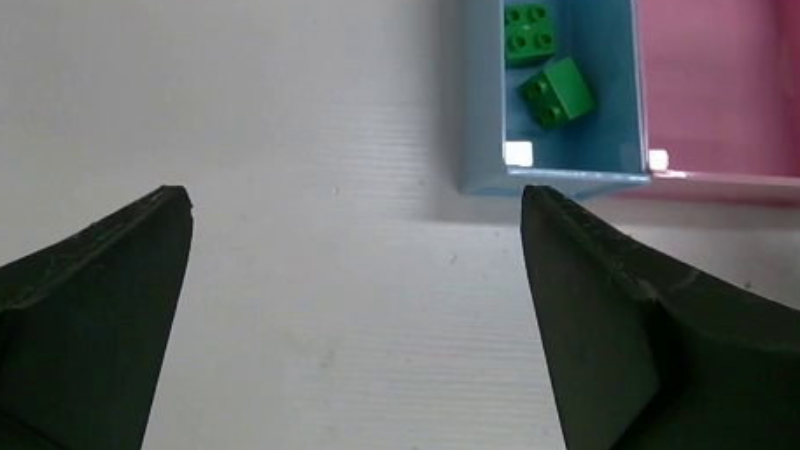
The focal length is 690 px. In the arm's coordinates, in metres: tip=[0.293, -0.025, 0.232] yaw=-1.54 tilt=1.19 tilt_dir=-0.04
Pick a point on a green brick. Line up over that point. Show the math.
Green brick: at (531, 35)
Where the gripper would land: (295, 276)
Gap right in the picture ≈ 0.130 m
Gap up in the picture ≈ 0.135 m
Picture right, in the arm's axes = (cos(yaw), sin(yaw)) = (cos(-1.54), sin(-1.54)) = (0.031, -1.000)
Picture up, in the arm's axes = (-sin(yaw), cos(yaw)) = (1.000, 0.031)
Move = gap right × picture right + gap up × picture up = 0.130 × (0.031, -1.000) + 0.135 × (1.000, 0.031) = (0.139, -0.126) m
Goal = tip + move = (0.293, -0.025) + (0.139, -0.126) = (0.432, -0.151) m
Distance to move = √(0.139² + (-0.126)²) = 0.188 m
Lined up before the move (within 0.02 m)? 0.188 ≥ 0.02, so no
